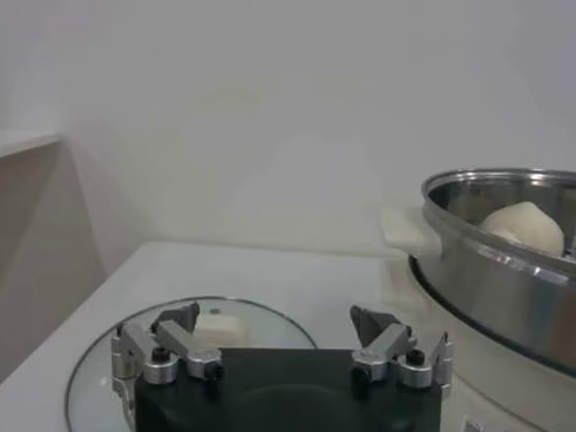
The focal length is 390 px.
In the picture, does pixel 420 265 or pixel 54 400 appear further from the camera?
pixel 54 400

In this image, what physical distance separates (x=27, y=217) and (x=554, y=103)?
0.986 meters

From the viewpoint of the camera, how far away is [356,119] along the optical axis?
0.656m

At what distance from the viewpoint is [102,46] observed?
2.131 feet

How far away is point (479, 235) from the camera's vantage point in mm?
271

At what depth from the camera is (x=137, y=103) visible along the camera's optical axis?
2.225 feet

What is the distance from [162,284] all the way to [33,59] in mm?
479

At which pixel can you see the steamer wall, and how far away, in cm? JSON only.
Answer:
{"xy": [519, 294], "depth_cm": 25.4}

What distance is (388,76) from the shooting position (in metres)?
0.629

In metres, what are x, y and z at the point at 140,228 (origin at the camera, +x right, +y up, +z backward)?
(-0.299, -0.025, -0.761)

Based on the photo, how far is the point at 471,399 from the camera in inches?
12.16

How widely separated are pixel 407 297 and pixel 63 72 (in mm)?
691

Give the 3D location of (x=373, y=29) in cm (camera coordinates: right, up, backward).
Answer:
(13.2, 28.8, -60.7)

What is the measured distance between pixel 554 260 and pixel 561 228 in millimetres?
238

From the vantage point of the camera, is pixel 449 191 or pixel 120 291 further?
pixel 120 291

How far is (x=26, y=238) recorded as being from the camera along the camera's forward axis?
795 millimetres

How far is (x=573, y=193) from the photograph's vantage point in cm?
42.6

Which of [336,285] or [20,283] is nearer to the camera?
[336,285]
